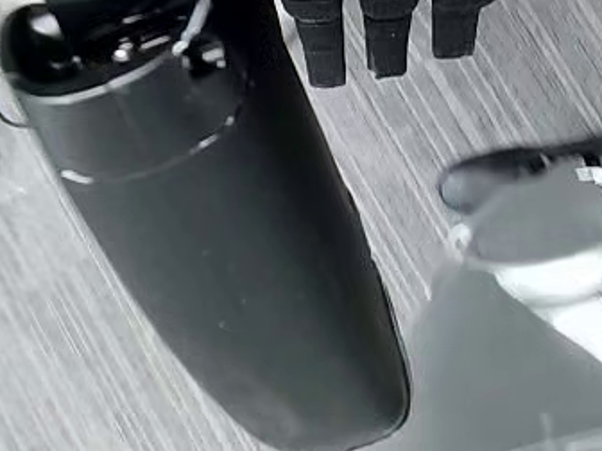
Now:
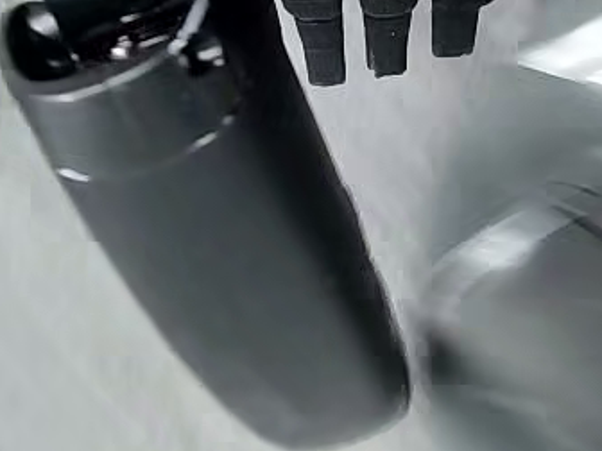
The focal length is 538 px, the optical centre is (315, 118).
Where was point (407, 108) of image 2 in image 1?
hidden
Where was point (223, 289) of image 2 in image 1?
on the gripper
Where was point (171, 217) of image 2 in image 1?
on the gripper
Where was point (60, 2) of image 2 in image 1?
on the gripper
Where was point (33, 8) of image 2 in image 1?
on the gripper
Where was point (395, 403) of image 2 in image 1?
on the gripper
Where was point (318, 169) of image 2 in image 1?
on the gripper
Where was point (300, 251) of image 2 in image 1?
on the gripper
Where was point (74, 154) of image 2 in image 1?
on the gripper
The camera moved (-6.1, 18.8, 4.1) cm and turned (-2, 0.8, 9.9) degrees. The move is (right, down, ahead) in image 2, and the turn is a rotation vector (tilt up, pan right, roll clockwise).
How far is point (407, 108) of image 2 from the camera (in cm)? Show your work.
Match in image 1: hidden, so can't triangulate
Depth ≈ 60.2 cm
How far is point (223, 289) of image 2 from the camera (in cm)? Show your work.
Match in image 1: it moves with the camera, so can't triangulate
Depth ≈ 7.5 cm
